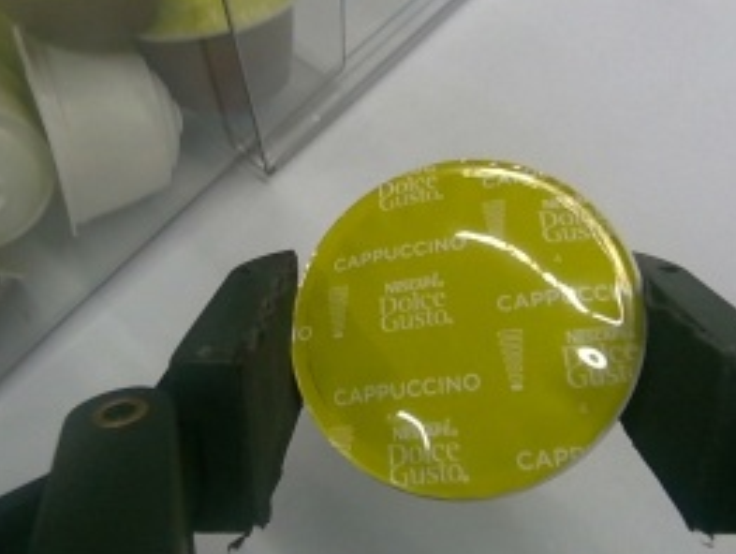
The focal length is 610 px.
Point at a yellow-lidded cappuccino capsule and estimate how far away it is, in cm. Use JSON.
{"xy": [470, 324], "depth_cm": 7.5}
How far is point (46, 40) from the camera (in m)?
0.137
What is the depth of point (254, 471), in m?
0.069
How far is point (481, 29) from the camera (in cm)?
22.4
